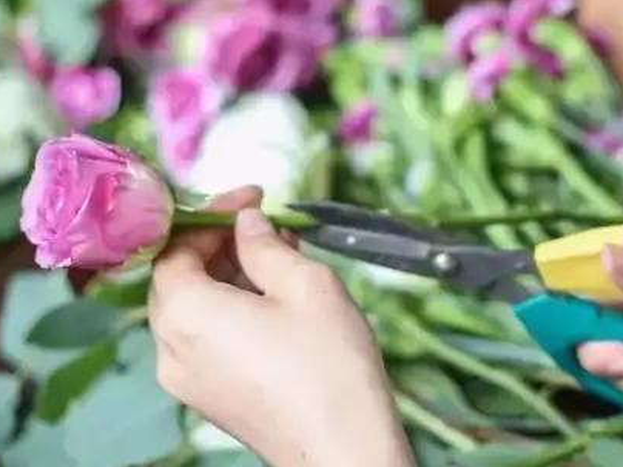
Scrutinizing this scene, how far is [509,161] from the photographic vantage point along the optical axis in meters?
0.94

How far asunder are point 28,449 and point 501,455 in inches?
8.2

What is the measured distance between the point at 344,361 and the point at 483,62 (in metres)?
0.41

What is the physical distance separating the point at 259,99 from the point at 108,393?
0.86 feet

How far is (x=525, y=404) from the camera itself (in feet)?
2.61

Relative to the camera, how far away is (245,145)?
94 centimetres

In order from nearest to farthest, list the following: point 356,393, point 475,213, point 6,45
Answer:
1. point 356,393
2. point 475,213
3. point 6,45

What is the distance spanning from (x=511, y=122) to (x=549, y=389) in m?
0.19

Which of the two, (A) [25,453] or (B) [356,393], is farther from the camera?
(A) [25,453]

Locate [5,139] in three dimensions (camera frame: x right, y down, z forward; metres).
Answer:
(-0.18, -0.06, 1.02)

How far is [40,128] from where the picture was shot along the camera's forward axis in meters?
1.03

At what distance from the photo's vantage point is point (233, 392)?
1.97 ft

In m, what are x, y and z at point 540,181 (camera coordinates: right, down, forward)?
(0.13, -0.03, 0.94)

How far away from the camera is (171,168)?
0.98 metres

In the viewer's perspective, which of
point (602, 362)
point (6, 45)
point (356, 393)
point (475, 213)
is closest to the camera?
point (356, 393)

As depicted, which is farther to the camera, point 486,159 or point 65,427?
point 486,159

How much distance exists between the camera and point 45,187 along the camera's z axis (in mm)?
608

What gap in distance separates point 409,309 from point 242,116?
18cm

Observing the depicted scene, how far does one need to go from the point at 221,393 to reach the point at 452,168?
340mm

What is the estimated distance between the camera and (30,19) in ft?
3.52

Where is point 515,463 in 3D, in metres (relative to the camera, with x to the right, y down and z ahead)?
(0.09, 0.10, 0.72)

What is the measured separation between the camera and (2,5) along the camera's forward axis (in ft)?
3.52
